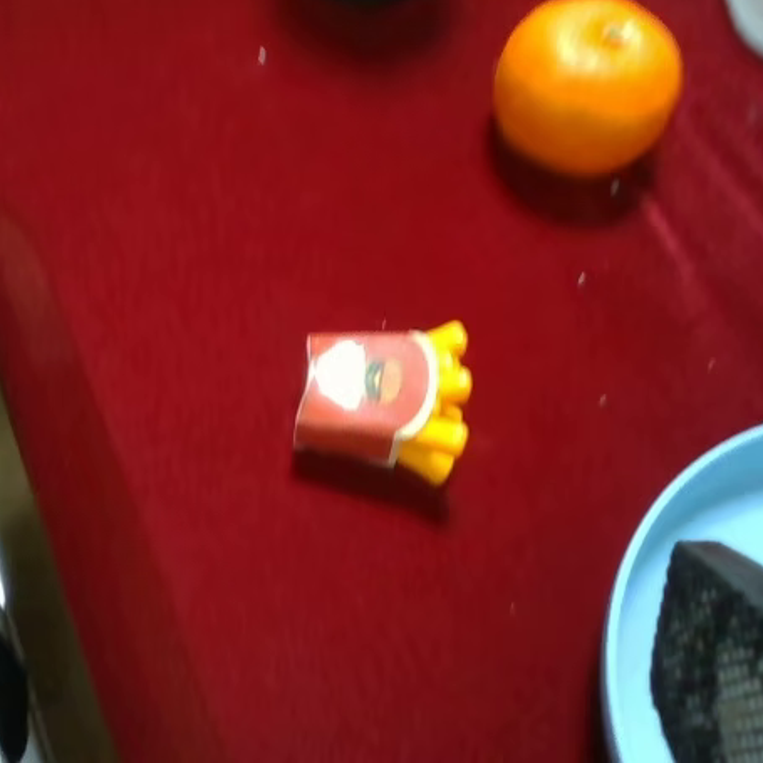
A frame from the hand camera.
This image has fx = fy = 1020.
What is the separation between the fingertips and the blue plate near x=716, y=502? 0.306 m
